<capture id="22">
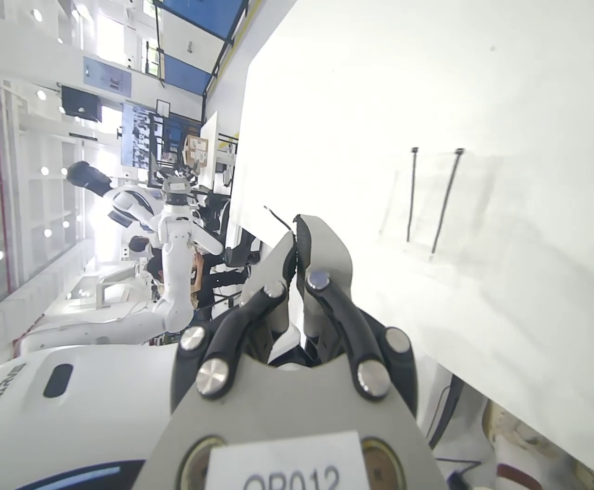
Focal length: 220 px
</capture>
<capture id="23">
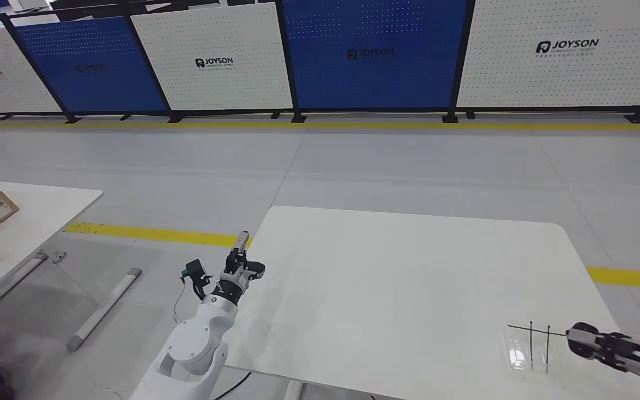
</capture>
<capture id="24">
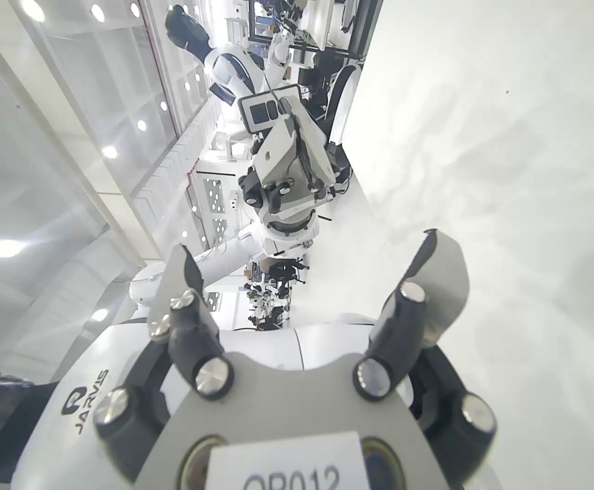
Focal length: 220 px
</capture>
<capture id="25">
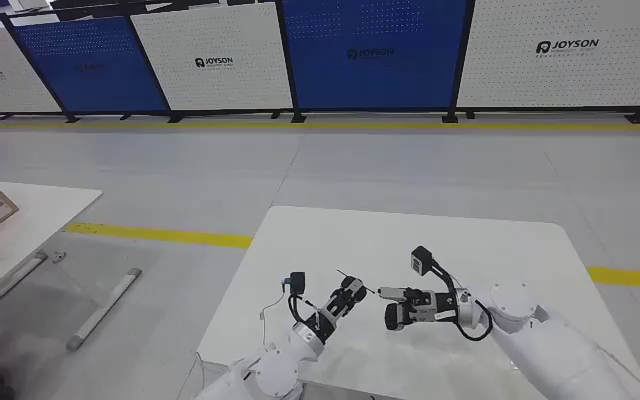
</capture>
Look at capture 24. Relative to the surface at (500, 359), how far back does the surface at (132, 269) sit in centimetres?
481.5 centimeters
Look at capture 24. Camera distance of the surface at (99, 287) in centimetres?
419.8 centimeters
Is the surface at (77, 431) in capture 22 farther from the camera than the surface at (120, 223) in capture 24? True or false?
False
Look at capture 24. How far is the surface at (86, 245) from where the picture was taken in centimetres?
403.4 centimeters
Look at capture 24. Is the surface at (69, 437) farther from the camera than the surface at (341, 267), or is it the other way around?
The surface at (341, 267)
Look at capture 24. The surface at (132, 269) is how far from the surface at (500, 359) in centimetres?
642.7 centimeters
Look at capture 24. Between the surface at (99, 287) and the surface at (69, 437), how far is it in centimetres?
553.3 centimeters
